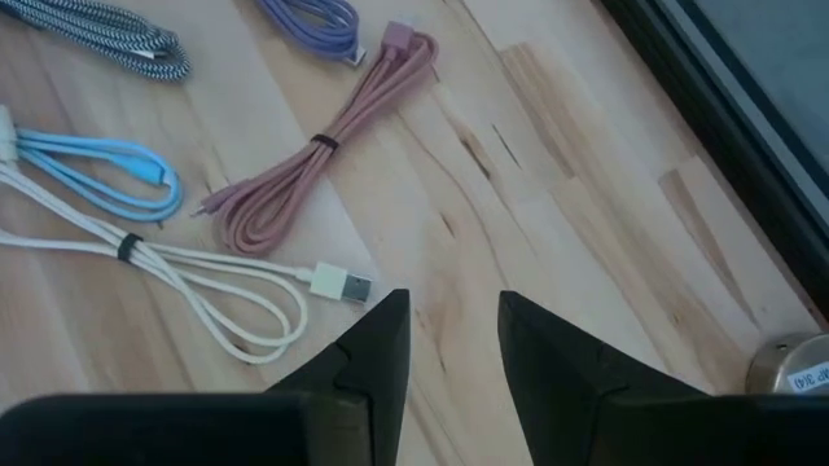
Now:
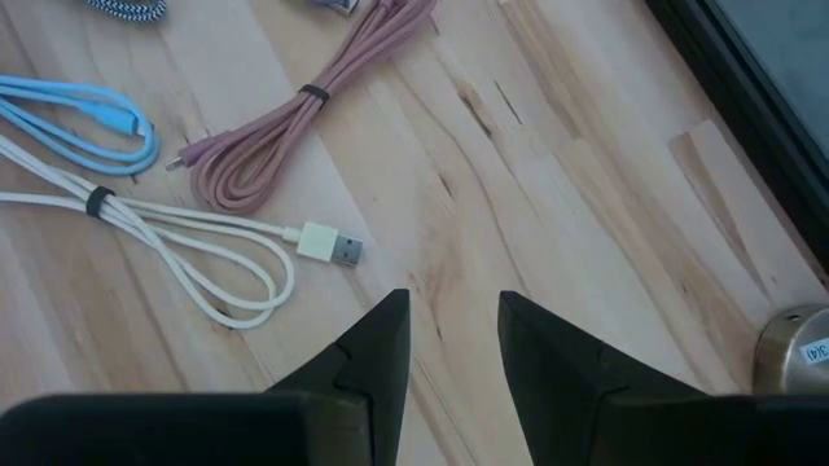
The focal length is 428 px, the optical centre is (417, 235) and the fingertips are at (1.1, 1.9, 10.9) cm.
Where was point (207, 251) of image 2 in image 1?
[227, 291]
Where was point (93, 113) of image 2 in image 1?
[125, 165]
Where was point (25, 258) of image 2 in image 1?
[61, 300]
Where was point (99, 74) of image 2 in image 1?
[129, 130]
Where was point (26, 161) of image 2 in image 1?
[64, 211]
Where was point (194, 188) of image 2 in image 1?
[216, 233]
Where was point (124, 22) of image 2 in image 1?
[153, 81]
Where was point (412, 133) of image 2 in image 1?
[416, 177]
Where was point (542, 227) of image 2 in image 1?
[538, 262]
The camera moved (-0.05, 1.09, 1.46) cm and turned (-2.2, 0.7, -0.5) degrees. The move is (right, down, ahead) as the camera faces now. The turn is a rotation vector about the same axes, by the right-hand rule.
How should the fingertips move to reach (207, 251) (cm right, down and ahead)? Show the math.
Match in image 1: (227, 291)
Lens distortion: small
Without the rotation = (227, 291) rotated by (2.2, -0.7, 0.5) degrees = (221, 273)
Shift in y = 273 − 251 = 22 px
Pixels from centre = 273 − 235 = 38 px
Depth = (focal length × move down − pixels from centre × move ahead) ÷ shift = (428 × 1.09 − 38 × 1.46) ÷ 22 = (466.52 − 55.48) ÷ 22 = 411.04 ÷ 22 = 18.7 cm
Right of the camera = (x − centre x) × depth ÷ focal length = (207 − 417) × 18.7 ÷ 428 = -9.2 cm
Down from the camera = (y − centre y) × depth ÷ focal length = (251 − 235) × 18.7 ÷ 428 = 0.7 cm
Offset = (right, down, depth) − fingertips = (-9.2, 0.7, 18.7) − (1.1, 1.9, 10.9) = (-10.3, -1.2, 7.8) cm
Would closing now pinch that exact spot? no
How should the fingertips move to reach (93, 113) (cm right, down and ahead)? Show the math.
Match in image 1: (125, 165)
Lens distortion: small
Without the rotation = (125, 165) rotated by (2.2, -0.7, 0.5) degrees = (116, 145)
Shift in y = 145 − 113 = 32 px
Pixels from centre = 145 − 235 = -90 px
Depth = (focal length × move down − pixels from centre × move ahead) ÷ shift = (428 × 1.09 − (-90) × 1.46) ÷ 32 = (466.52 − (-131.4)) ÷ 32 = 597.92 ÷ 32 = 18.7 cm
Right of the camera ≈ -14.3 cm
Down from the camera ≈ -5.4 cm
Offset = (right, down, depth) − fingertips = (-14.3, -5.4, 18.7) − (1.1, 1.9, 10.9) = (-15.4, -7.3, 7.8) cm
Would closing now pinch that exact spot? no
